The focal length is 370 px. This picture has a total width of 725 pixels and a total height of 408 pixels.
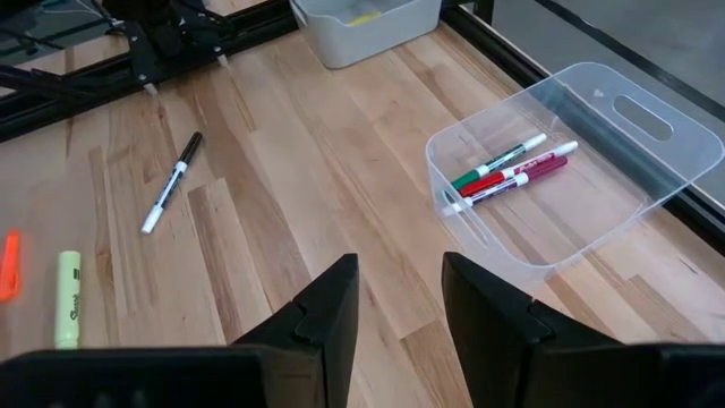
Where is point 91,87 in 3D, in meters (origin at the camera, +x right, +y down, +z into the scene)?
(-0.382, -0.159, 0.495)

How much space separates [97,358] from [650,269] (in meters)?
0.38

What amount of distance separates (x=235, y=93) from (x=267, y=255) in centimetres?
25.7

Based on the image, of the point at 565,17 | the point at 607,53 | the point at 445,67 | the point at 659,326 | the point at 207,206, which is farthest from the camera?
the point at 565,17

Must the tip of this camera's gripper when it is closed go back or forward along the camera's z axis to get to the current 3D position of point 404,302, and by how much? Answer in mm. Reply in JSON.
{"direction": "forward", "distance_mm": 209}

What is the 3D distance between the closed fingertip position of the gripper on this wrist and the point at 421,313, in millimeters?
218

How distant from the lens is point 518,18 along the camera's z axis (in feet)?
6.46

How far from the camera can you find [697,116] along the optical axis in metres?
1.49

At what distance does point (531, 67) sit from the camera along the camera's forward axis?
43.9cm

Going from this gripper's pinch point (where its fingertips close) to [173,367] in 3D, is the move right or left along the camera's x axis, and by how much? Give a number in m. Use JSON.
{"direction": "left", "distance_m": 0.030}

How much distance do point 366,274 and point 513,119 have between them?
0.22m

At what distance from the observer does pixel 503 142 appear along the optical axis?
1.310 feet

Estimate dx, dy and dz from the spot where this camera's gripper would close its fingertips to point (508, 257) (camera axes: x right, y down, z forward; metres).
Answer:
(0.086, 0.019, 0.147)

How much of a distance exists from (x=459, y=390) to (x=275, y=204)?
246 millimetres

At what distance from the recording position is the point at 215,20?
0.54 m

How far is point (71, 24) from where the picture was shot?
2.33 meters

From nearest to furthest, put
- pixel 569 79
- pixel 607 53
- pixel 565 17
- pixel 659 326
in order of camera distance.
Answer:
pixel 659 326
pixel 569 79
pixel 607 53
pixel 565 17

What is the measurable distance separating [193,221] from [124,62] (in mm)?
313

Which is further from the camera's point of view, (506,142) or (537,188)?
(506,142)

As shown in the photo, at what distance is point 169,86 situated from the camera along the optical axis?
1.699 feet

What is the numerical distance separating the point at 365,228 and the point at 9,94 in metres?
0.55

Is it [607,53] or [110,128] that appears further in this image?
[607,53]

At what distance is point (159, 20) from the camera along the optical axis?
1.559ft

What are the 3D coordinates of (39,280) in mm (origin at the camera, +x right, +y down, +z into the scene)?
(-337, 77, 368)

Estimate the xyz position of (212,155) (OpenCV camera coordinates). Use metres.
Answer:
(-0.189, -0.058, 0.437)

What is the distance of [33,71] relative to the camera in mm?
457

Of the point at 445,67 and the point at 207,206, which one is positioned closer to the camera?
the point at 207,206
